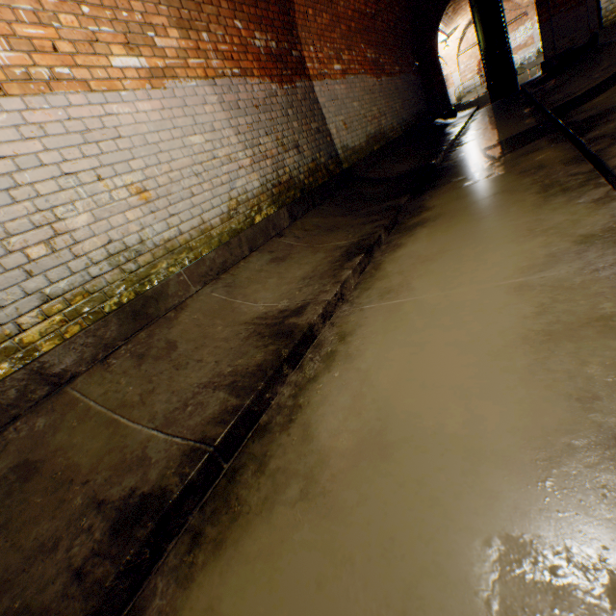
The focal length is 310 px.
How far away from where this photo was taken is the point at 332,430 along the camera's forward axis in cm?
127

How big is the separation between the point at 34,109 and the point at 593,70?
8.11 metres

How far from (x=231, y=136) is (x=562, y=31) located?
1357 centimetres

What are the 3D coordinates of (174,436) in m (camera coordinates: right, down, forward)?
(-0.66, 0.64, 1.52)

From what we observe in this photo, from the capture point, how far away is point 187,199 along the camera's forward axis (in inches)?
123

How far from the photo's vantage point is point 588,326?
3.72 feet

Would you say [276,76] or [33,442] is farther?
[276,76]

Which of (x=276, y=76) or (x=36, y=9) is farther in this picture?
(x=276, y=76)

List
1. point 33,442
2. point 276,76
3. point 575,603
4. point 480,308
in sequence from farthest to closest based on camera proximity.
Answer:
point 276,76, point 33,442, point 480,308, point 575,603

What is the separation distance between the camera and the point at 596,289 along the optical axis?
50.2 inches

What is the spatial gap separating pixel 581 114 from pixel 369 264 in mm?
3132

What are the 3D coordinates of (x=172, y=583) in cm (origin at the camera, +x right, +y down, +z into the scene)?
(-45, 91, 102)

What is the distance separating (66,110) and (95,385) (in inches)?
84.2

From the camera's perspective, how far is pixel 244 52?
4.13 metres

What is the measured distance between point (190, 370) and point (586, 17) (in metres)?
16.0

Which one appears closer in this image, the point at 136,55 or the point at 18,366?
the point at 18,366

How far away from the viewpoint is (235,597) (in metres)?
0.89

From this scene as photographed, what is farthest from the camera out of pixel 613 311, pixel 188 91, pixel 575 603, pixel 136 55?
pixel 188 91

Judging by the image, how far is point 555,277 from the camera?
4.78ft

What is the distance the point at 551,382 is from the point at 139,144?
343 centimetres

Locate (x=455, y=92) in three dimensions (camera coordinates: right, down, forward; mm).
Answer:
(11483, -16719, 23938)

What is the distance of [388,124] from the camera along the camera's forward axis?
848cm

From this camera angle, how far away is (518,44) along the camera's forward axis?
69.4 feet
